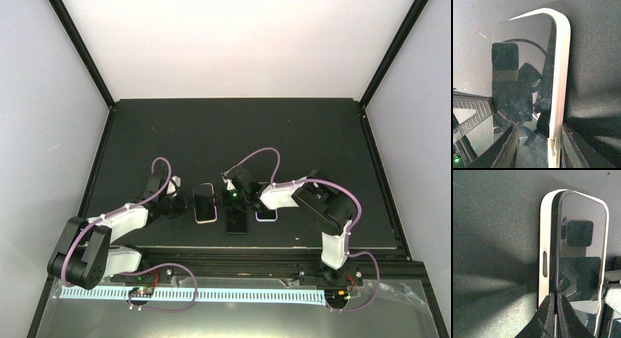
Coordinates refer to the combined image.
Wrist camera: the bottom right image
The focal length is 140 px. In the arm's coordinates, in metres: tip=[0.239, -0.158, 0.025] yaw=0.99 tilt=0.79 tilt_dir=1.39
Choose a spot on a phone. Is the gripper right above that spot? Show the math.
Phone: pixel (582, 250)
Where the gripper would land: (541, 295)
Offset right in the picture ≈ 0.029 m
Offset up in the picture ≈ 0.034 m
Picture right, in the arm's axes = (cos(yaw), sin(yaw)) = (cos(0.99), sin(0.99)) = (0.549, 0.836)
Picture up, in the arm's axes = (-sin(yaw), cos(yaw)) = (-0.836, 0.549)
Move = offset right × picture right + offset up × picture up = 0.029 × (0.549, 0.836) + 0.034 × (-0.836, 0.549) = (-0.013, 0.043) m
New position = tip + move = (0.239, -0.158) + (-0.013, 0.043) = (0.226, -0.115) m
Distance to move = √((-0.013)² + 0.043²) = 0.045 m
Lined up (within 0.02 m)? 0.045 ≥ 0.02, so no
